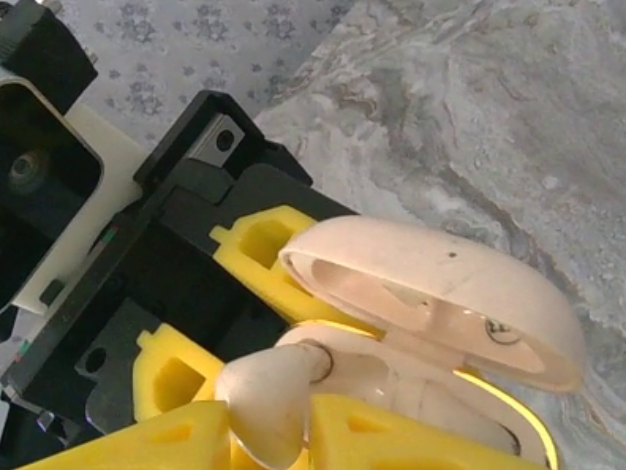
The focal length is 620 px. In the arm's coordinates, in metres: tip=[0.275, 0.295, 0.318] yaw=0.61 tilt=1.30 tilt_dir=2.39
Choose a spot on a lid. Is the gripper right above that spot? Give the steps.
Lid: at (438, 287)
Spot straight below the gripper: (270, 425)
Offset right in the picture ~ 0.029 m
Offset up in the picture ~ 0.017 m
Picture right, in the arm's axes = (cos(yaw), sin(yaw)) = (cos(0.61), sin(0.61)) = (0.820, 0.573)
Picture up, in the arm's axes = (-sin(yaw), cos(yaw)) = (-0.573, 0.820)
Move = offset right * picture right + offset up * picture up = 0.029 * (0.820, 0.573) + 0.017 * (-0.573, 0.820) = (0.014, 0.031) m
Target = tip + move = (0.275, 0.295) + (0.014, 0.031) = (0.289, 0.326) m
Length of the move = sqrt(0.014**2 + 0.031**2) = 0.034 m
Lined up (within 0.02 m)? 0.034 >= 0.02, so no
